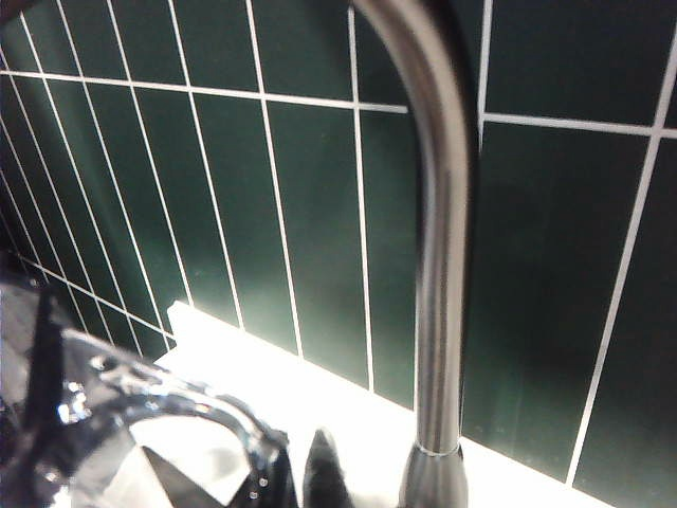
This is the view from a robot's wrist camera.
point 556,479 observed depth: 327 mm
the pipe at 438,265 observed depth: 195 mm
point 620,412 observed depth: 276 mm
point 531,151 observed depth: 241 mm
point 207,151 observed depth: 391 mm
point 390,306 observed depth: 347 mm
